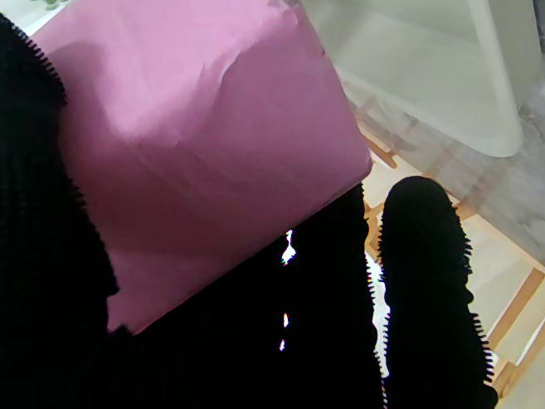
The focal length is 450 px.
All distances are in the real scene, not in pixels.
Next, the distance between the spot at (430, 9) and the spot at (56, 2). Answer in a sentence. Answer: The distance from the spot at (430, 9) to the spot at (56, 2) is 0.829 metres.
So how far away from us is the spot at (534, 362) in this picture? Answer in a sentence. Answer: Looking through the camera, the spot at (534, 362) is about 0.396 metres away.
which one is more distant the spot at (56, 2) or the spot at (429, 111)
Answer in a sentence. Answer: Of the pair the spot at (56, 2) and the spot at (429, 111), the one farther out is the spot at (56, 2).
So how far away from us is the spot at (446, 25) in this picture? Answer in a sentence. Answer: Seen from the camera, the spot at (446, 25) lies at a depth of 0.260 metres.
Using depth, how far is the spot at (534, 362) from the spot at (529, 172)? Answer in a sentence. Answer: The straight-line distance between the spot at (534, 362) and the spot at (529, 172) is 0.177 metres.
Relative to the camera, is the spot at (529, 172) farther off than the spot at (379, 157)? Answer: Nope
How far off is the spot at (430, 9) from whoever took this picture? Answer in a sentence. Answer: The range from the camera to the spot at (430, 9) is 0.261 metres.
What's the as-the-crow-flies distance from the spot at (379, 157) to the spot at (446, 25)? Answer in a sentence. Answer: In the real scene, the spot at (379, 157) and the spot at (446, 25) are separated by 0.290 metres, point to point.
